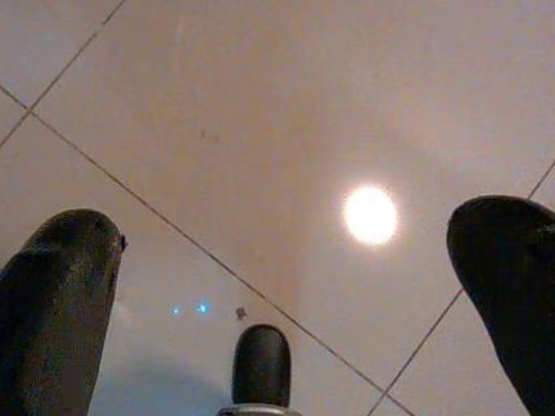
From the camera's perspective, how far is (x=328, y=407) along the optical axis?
0.657 m

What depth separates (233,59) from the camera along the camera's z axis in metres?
0.664

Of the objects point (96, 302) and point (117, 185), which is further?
point (117, 185)

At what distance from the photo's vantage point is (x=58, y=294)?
0.231 ft

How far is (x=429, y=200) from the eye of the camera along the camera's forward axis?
675 mm

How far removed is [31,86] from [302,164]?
361 mm

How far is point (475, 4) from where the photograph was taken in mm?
693

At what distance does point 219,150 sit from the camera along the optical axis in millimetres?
657

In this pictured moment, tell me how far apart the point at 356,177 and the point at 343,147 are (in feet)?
0.140

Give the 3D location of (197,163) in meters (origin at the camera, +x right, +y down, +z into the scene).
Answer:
(-0.102, -0.056, 0.654)

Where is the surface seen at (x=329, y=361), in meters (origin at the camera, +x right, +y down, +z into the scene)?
(0.064, 0.192, 0.659)

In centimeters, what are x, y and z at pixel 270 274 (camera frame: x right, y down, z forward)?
(-0.9, 8.3, 65.4)

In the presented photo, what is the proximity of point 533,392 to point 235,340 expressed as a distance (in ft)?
1.936

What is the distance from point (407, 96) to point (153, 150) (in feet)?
1.096

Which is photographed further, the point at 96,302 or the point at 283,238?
the point at 283,238

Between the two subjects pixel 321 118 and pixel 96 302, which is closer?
pixel 96 302

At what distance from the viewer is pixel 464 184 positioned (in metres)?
0.681

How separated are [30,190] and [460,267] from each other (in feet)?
2.098

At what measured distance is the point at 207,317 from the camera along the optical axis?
2.132 ft

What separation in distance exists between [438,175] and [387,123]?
0.305ft

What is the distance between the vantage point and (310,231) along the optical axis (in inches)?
25.98
